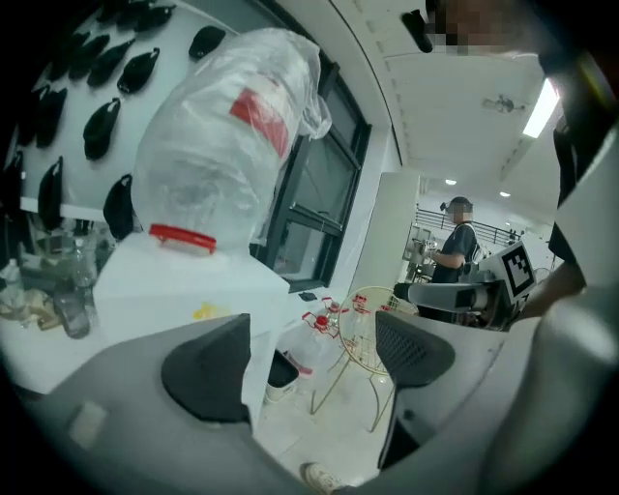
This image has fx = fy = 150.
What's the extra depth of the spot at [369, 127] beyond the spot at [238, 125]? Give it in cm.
Just about 137.6 cm.
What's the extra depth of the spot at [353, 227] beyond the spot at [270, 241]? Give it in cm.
Just about 66.4 cm.
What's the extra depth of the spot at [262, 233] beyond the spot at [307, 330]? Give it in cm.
Just about 22.7 cm.
